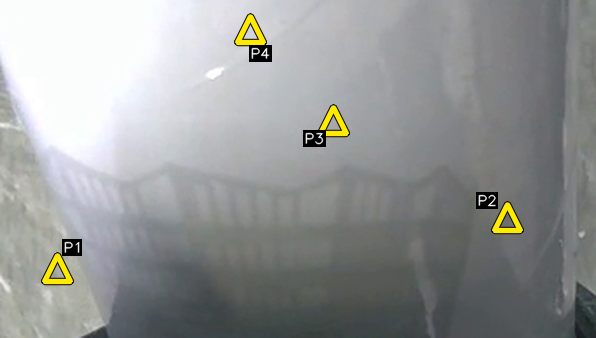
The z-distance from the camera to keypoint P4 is seven centimetres.
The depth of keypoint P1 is thirty-nine centimetres.
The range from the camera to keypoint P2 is eight centimetres.
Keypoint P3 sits seven centimetres from the camera.
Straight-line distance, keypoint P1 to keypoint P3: thirty-five centimetres.
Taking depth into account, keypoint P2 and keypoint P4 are three centimetres apart.
